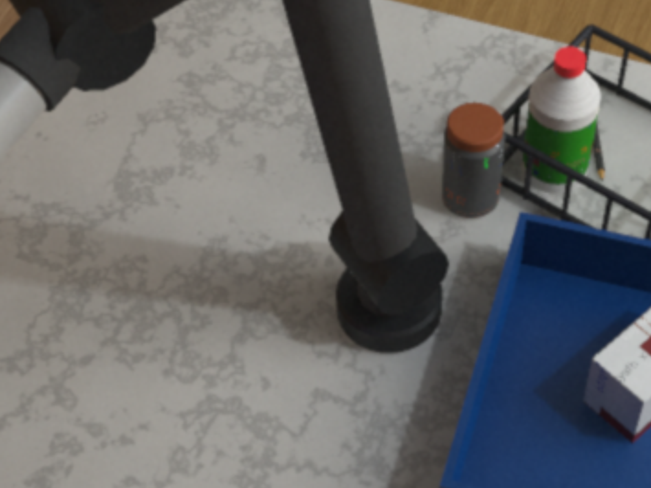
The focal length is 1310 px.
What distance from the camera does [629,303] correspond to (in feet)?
4.156

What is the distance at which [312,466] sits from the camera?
118.4 centimetres

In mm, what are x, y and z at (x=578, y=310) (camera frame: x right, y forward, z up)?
(246, 1265, -65)

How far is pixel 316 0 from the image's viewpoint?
0.880 meters

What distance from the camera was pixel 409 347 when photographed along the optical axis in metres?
1.244

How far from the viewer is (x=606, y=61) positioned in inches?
57.77

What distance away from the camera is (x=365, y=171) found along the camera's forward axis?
3.431 ft

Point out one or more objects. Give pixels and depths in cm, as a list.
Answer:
- bottle (562, 120): 126.6 cm
- jar (472, 160): 126.3 cm

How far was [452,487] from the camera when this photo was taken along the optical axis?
3.550 feet

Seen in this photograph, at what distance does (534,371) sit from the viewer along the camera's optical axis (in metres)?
1.227
